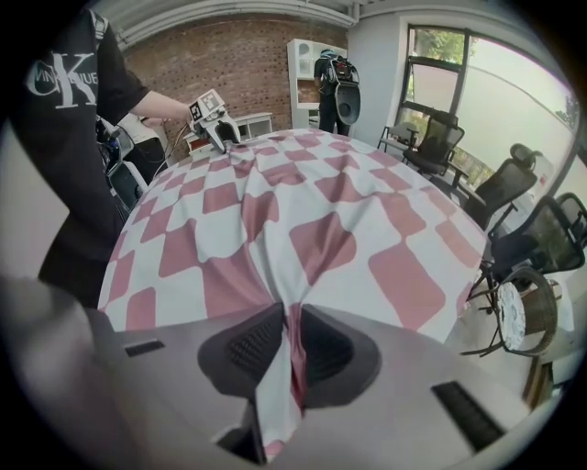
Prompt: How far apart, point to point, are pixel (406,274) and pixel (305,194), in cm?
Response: 17.8

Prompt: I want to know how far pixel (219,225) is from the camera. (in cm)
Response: 18.4

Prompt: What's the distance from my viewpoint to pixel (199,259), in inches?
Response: 5.9

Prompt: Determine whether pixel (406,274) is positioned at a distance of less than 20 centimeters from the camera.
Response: yes

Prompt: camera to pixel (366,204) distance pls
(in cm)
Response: 18.1

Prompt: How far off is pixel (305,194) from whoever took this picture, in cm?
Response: 21.6

